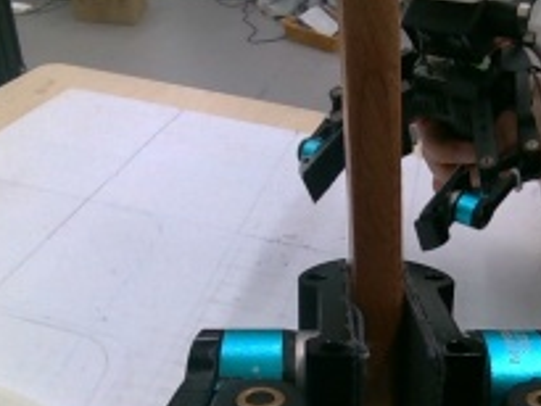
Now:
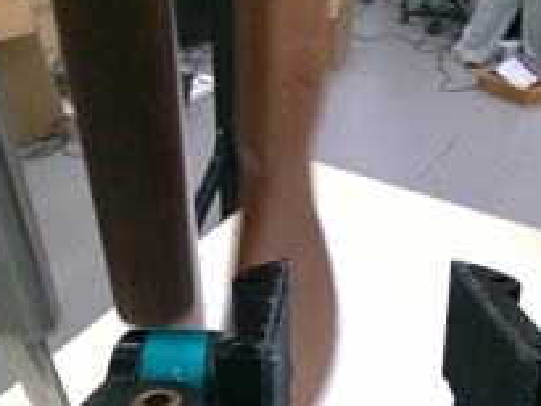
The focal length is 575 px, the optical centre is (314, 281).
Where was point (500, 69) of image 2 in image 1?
[303, 17]
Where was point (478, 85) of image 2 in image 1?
[286, 35]
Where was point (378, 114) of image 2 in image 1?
[184, 67]
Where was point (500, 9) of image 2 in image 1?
out of view
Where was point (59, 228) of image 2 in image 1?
out of view
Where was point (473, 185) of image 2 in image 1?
hidden
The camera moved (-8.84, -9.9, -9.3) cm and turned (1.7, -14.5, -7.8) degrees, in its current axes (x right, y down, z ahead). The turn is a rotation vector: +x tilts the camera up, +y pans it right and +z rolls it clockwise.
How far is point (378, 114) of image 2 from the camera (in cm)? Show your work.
Match in image 1: (184, 67)
Lens distortion: small
Corrected for the turn = (184, 67) rotated by (-1.7, 14.5, 7.8) degrees = (360, 84)
Shift in y = 84 - 114 = -30 px
Pixels from centre = 84 - 281 = -197 px
Depth = (focal length × move down - pixels from centre × move ahead) / shift = (575 × (-9.9) - (-197) × (-9.3)) / (-30) = (-5692.5 - 1832.1) / (-30) = -7524.6 / (-30) = 250.8 cm
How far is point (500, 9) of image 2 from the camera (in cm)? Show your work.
Match in image 1: out of view, so can't triangulate
Estimated depth ≈ 290.6 cm
